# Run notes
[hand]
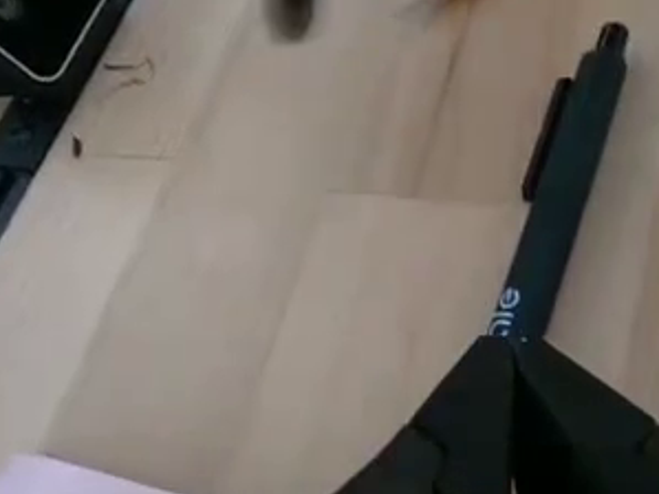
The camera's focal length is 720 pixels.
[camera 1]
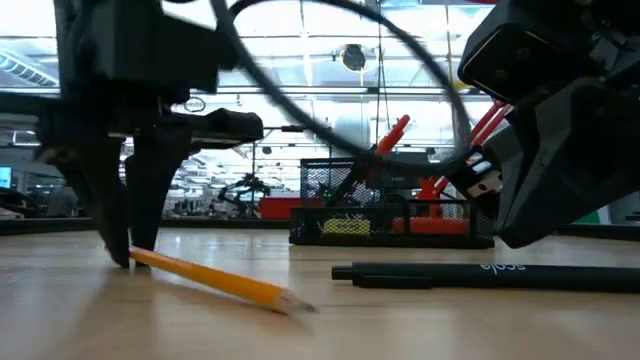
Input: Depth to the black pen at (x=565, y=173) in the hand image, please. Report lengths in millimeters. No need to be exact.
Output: 131 millimeters
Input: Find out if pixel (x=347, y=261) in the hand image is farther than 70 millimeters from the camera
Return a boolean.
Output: true
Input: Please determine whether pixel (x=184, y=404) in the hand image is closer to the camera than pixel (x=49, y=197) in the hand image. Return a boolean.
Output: true
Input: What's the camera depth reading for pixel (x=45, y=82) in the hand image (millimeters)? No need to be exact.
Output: 201 millimeters
